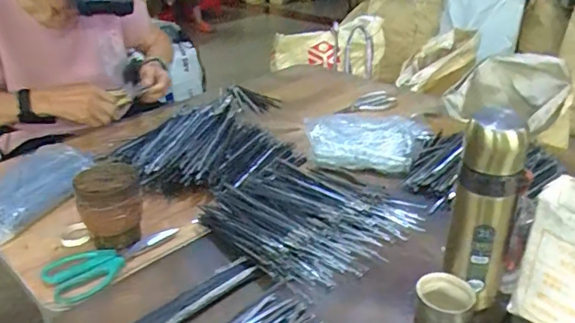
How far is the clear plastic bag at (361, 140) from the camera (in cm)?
92.6
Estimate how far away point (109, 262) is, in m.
0.676
